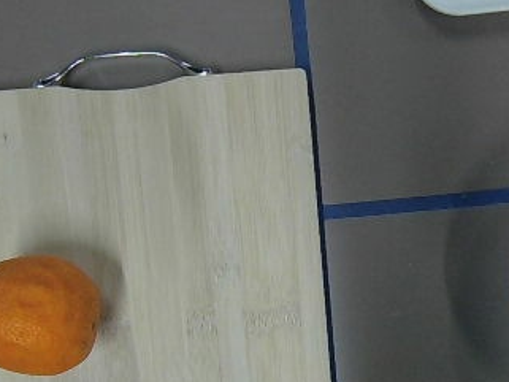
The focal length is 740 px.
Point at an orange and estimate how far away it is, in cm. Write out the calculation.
Pixel: (37, 316)
Opposite edges: (36, 255), (36, 376)
Apparent size = 376 − 255 = 121 px
Actual size ≈ 7.2 cm
Distance = focal length × actual size / apparent size = 740 × 7.2 / 121 = 44.0 cm
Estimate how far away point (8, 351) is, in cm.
42.6
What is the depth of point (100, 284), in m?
0.489
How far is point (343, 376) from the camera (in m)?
0.511
